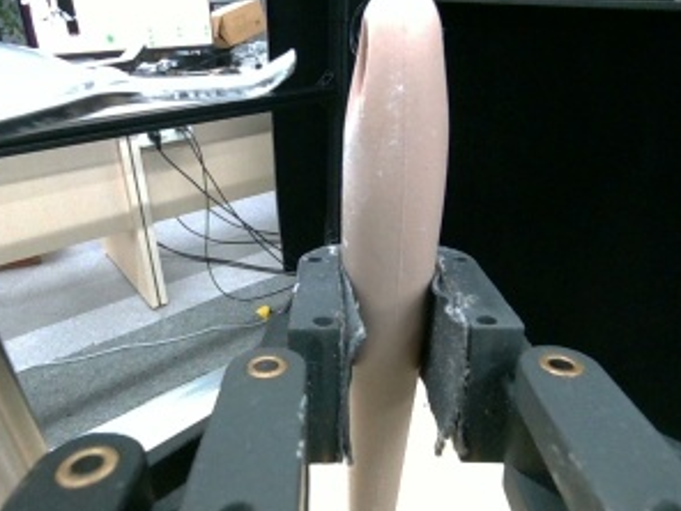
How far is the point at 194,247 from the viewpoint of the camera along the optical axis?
88.46 inches

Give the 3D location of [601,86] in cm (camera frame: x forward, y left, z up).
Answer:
(86.5, -45.8, 29.7)

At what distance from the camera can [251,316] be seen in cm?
182.4

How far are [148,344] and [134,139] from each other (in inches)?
26.66

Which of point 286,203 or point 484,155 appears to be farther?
point 286,203

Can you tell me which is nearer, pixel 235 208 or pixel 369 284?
pixel 369 284

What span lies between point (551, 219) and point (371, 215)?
1.018m

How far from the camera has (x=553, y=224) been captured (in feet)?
3.313

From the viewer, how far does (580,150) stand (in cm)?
92.5

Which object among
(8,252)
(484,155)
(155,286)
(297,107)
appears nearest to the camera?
(484,155)

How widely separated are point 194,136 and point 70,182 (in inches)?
15.91

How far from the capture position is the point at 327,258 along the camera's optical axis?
11.0 centimetres

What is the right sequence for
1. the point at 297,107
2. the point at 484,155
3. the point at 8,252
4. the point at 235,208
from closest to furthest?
the point at 484,155
the point at 297,107
the point at 8,252
the point at 235,208

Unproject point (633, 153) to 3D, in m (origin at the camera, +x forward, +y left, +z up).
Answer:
(0.858, -0.509, 0.178)

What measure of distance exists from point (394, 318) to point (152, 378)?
1624 millimetres

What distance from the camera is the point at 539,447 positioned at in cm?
6.3

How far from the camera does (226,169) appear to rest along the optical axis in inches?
70.85

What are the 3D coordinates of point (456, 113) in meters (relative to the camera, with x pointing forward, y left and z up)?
(1.114, -0.260, 0.317)

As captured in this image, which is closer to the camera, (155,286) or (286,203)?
(286,203)

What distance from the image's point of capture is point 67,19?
1.554 m

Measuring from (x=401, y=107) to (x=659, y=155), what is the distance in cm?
92.9

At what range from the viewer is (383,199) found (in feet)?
0.280

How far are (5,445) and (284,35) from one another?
1.276 meters
